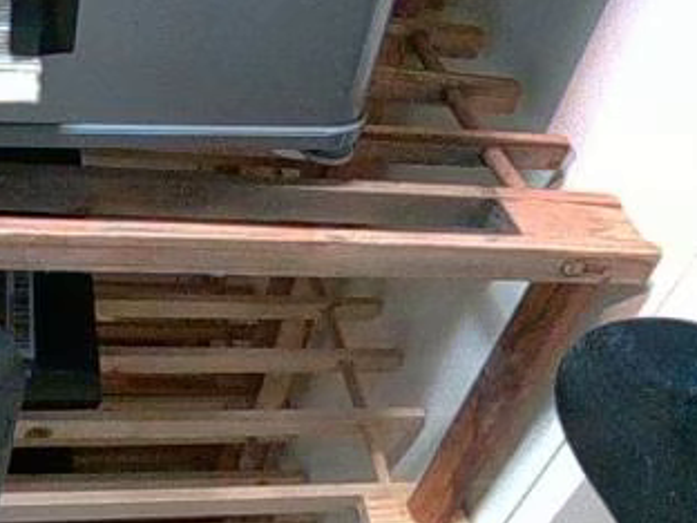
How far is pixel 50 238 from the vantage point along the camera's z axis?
0.247 metres

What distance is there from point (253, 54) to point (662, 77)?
0.514 feet

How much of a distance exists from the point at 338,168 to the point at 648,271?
0.375 feet

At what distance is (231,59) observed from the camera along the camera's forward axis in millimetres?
249

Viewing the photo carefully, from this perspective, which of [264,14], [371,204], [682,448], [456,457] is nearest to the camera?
[682,448]

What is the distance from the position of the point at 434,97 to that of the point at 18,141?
20.4 centimetres

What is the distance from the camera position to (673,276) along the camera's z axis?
0.322 m

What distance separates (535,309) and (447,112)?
0.105 meters

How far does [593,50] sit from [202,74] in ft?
0.602

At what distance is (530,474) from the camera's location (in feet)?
1.341

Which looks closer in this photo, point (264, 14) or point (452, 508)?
point (264, 14)

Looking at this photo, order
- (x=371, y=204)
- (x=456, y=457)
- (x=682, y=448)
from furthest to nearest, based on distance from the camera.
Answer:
(x=456, y=457), (x=371, y=204), (x=682, y=448)

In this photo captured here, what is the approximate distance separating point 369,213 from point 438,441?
0.206 m

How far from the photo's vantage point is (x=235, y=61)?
9.83 inches

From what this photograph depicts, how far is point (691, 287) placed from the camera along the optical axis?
0.315 metres

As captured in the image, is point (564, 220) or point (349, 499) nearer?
point (564, 220)

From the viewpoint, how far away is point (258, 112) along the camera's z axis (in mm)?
264

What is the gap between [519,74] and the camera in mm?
420

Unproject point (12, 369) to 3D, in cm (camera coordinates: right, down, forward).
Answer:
(-3.7, 1.2, 9.6)

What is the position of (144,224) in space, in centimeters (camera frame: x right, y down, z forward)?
(-5.9, -1.1, 25.5)

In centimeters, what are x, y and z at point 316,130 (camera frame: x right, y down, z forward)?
(-1.0, -3.9, 27.5)

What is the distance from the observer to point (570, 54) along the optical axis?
1.265ft

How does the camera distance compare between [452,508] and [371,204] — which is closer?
[371,204]
